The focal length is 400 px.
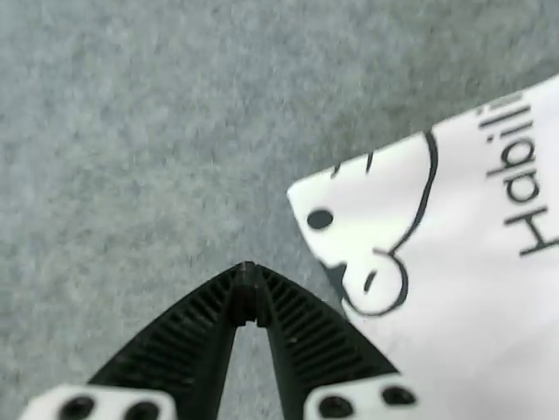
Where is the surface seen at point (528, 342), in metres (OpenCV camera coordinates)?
(0.110, 0.057, 0.169)

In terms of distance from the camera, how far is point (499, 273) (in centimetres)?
17.0

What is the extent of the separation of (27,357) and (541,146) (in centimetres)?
24.0

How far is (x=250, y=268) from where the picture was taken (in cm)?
11.9

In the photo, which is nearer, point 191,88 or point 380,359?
point 380,359

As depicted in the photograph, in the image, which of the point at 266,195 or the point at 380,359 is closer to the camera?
the point at 380,359

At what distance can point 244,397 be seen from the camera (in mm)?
177

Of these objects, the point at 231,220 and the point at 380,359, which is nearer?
the point at 380,359

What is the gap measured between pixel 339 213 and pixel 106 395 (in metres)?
0.122

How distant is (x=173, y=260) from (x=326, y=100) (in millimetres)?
99

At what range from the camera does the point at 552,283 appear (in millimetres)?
167

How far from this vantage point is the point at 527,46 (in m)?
0.179

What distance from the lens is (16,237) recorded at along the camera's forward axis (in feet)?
0.581

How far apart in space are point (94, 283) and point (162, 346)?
10.1 cm

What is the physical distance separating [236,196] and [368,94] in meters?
0.074

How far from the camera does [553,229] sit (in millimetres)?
165

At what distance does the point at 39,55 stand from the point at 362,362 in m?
0.183

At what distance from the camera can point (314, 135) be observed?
0.583 feet

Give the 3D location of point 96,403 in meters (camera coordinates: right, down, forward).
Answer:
(-0.032, 0.036, 0.073)

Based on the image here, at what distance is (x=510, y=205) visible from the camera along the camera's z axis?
16.8cm

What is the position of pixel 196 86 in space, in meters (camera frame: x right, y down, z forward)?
(-0.033, -0.054, 0.178)
